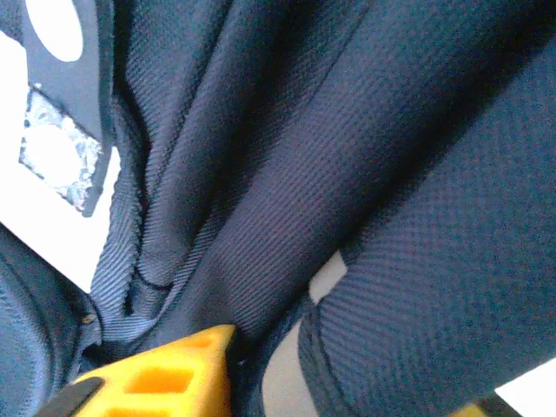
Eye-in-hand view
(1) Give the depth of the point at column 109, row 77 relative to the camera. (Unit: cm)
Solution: 8.7 centimetres
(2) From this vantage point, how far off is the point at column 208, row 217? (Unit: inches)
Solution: 3.7 inches
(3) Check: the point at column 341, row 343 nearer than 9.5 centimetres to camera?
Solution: yes
